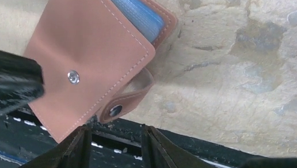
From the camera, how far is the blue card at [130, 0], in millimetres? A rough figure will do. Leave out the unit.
144
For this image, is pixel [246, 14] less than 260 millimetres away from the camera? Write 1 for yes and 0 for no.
1
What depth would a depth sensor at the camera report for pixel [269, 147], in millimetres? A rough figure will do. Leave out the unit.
190
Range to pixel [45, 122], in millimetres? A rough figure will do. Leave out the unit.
172
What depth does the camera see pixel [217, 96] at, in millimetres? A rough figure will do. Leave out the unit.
177
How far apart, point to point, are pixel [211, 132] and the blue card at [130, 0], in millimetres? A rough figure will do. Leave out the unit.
114
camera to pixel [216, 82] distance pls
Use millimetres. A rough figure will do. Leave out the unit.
172
